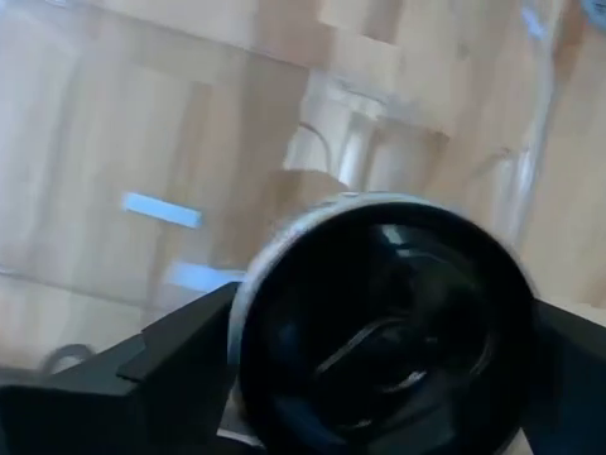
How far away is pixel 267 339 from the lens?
7.6 cm

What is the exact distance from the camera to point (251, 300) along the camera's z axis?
0.08 metres

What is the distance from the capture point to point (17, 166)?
0.22 metres

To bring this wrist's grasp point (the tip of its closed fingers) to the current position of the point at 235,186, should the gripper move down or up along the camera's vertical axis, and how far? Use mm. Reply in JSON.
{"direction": "up", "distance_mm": 42}

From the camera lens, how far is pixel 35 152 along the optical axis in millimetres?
220

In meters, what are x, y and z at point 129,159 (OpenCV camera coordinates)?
(-0.091, -0.036, 0.222)

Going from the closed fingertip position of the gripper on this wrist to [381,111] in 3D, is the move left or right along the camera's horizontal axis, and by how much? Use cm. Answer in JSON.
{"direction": "right", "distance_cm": 2.6}

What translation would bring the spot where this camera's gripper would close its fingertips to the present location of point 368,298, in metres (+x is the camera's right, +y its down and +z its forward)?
(-0.006, -0.007, -0.034)

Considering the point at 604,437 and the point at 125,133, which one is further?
the point at 125,133

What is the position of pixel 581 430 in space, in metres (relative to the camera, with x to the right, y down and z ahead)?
(0.048, 0.035, 0.066)

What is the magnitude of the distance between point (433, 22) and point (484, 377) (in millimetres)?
205

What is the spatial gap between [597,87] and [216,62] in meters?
0.22

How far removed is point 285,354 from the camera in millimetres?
75

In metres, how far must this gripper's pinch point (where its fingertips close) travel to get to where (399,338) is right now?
0.04

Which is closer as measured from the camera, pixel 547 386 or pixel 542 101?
pixel 547 386

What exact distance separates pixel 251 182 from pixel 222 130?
1.23 inches

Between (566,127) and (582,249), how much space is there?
0.07 m

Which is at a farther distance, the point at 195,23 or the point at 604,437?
the point at 195,23

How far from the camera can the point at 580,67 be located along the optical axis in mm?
224

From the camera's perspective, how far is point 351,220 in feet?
0.25

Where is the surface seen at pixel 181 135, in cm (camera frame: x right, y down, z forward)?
(-6.4, -4.8, 22.1)

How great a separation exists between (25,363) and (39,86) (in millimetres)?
148

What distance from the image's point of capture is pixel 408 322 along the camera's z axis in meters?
0.07

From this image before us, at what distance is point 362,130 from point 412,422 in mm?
176

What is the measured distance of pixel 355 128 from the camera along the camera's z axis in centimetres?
22.4
